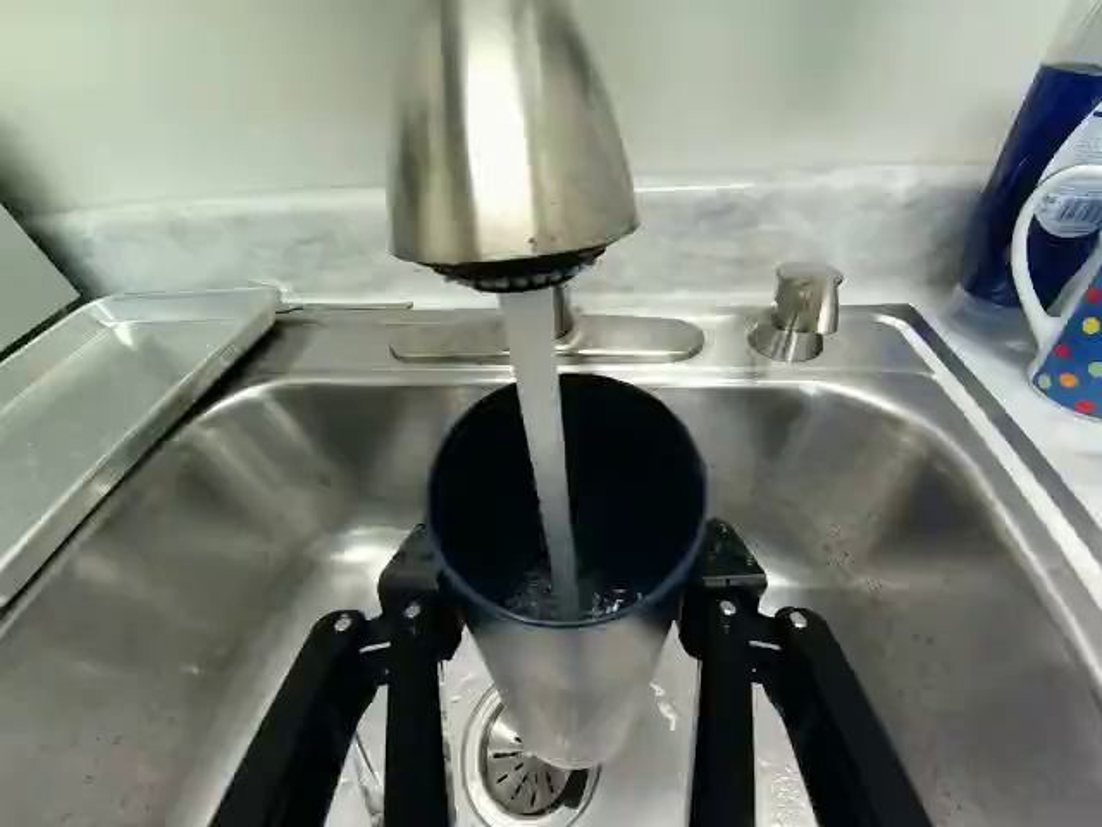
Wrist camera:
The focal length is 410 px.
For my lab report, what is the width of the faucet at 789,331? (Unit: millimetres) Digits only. 44
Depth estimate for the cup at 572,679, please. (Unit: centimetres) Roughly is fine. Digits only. 11
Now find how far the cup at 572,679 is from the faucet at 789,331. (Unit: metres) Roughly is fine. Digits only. 0.29
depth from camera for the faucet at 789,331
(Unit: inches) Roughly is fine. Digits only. 12
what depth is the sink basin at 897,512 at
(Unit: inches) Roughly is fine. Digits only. 11
